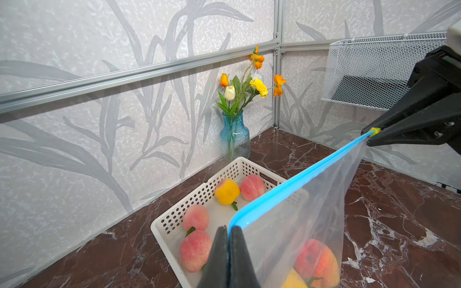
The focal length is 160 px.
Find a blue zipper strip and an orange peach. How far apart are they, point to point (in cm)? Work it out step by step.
Blue zipper strip: at (258, 207), depth ≈ 9.5 cm
Orange peach: at (196, 219), depth ≈ 42.4 cm
Offset across the image ≈ 18.5 cm
Depth offset = 42.4 − 9.5 = 32.9 cm
Distance = √(offset across the image² + depth offset²) = √(18.5² + 32.9²) = 37.7 cm
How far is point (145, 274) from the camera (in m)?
0.392
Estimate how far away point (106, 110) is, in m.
0.446
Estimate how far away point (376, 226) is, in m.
0.418
